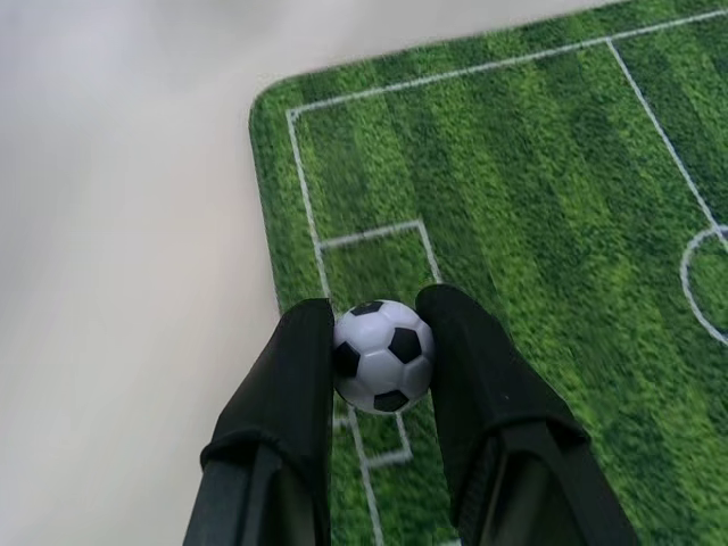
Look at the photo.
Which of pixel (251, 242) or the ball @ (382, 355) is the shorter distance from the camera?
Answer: the ball @ (382, 355)
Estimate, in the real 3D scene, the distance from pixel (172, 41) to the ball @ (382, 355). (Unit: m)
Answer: 0.149 m
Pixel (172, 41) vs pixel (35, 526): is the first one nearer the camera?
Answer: no
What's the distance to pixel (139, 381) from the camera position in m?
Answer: 0.123 m
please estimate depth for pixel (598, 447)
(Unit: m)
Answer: 0.105 m
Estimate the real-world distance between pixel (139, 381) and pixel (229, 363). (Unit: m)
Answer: 0.026 m
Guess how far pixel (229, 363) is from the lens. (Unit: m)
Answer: 0.122 m
